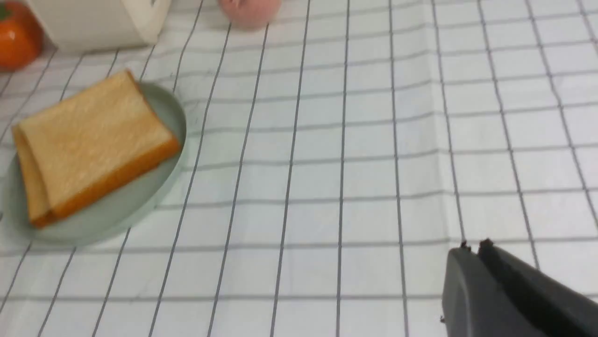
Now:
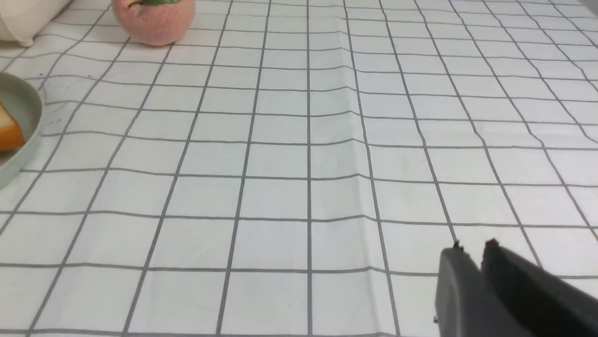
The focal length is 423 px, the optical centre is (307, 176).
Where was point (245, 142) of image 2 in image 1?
[340, 125]
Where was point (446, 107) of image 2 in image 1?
[526, 62]
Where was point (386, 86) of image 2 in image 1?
[467, 42]
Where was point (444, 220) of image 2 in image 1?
[515, 188]
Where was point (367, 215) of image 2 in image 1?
[447, 189]
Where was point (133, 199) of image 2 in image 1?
[264, 187]
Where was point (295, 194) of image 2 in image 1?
[385, 174]
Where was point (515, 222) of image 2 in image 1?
[580, 186]
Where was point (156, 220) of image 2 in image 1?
[282, 207]
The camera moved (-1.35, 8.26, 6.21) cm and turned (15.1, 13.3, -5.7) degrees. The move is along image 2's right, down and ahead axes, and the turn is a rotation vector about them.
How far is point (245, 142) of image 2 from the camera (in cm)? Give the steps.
Match in image 1: (340, 125)
Lens distortion: small
With the camera's turn undone = (340, 125) rotated by (-15.1, -13.3, 5.7) degrees = (240, 236)
Shift in y = 236 - 142 = 94 px
Pixels from centre = 236 - 176 = 60 px
Depth = (focal length · move down - pixels from centre · move ahead) / shift = (423 · 8.26 - 60 · 6.21) / 94 = (3493.98 - 372.6) / 94 = 3121.38 / 94 = 33.2 cm
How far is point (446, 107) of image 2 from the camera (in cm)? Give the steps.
Match in image 1: (526, 62)
Lens distortion: small
With the camera's turn undone = (526, 62) rotated by (-15.1, -13.3, 5.7) degrees = (412, 196)
Shift in y = 196 - 107 = 89 px
Pixels from centre = 196 - 176 = 20 px
Depth = (focal length · move down - pixels from centre · move ahead) / shift = (423 · 8.26 - 20 · 6.21) / 89 = (3493.98 - 124.2) / 89 = 3369.78 / 89 = 37.9 cm
